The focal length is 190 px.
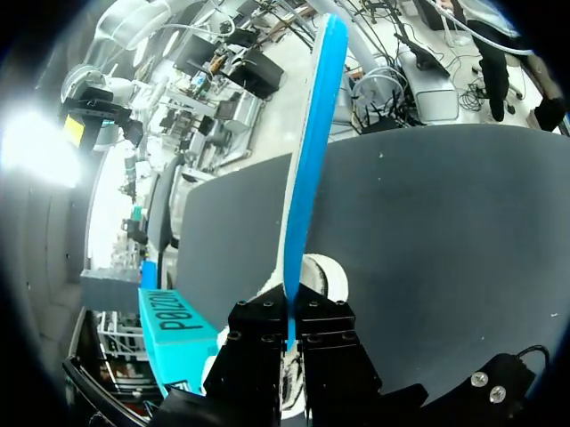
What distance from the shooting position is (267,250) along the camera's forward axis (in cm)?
28.3

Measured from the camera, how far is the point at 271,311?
79mm

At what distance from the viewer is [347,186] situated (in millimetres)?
214

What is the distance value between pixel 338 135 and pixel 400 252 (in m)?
1.023

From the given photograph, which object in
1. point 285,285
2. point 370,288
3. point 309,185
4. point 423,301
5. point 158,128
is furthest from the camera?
point 158,128

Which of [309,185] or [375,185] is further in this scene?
[375,185]

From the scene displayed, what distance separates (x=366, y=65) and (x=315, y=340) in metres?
1.038

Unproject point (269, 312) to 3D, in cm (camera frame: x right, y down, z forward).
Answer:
(-1.0, 4.3, 7.8)

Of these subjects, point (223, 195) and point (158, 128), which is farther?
point (158, 128)

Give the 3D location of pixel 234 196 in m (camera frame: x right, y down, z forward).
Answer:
(-0.118, -0.048, 0.385)

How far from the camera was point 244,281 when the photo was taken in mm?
310

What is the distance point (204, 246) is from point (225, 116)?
163.7cm

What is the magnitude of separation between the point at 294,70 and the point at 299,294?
7.710ft

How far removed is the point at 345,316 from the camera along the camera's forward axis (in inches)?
2.96

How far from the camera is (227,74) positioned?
153.7cm

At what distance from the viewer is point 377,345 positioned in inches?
5.88

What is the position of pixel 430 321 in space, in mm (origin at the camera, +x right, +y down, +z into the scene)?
(133, 98, 121)

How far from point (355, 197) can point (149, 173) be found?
214.47 inches

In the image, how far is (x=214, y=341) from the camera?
1.016ft

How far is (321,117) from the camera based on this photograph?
0.188 ft

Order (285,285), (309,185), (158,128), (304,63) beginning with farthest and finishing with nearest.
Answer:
(158,128) > (304,63) > (285,285) > (309,185)

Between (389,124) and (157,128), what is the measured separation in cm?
373.6

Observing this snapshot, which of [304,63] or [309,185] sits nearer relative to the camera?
[309,185]
